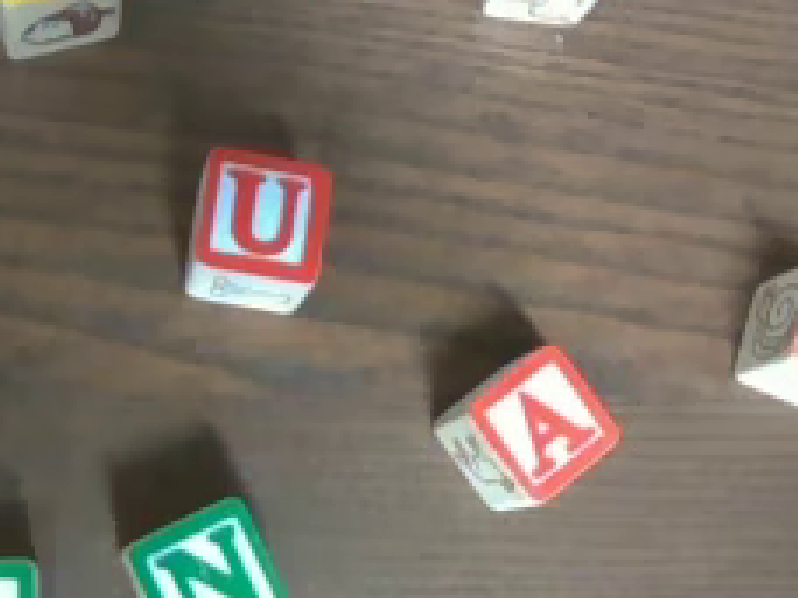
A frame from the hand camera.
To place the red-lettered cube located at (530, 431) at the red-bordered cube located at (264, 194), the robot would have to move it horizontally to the left in the image.
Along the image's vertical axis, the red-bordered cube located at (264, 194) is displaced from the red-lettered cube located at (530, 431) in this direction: up.
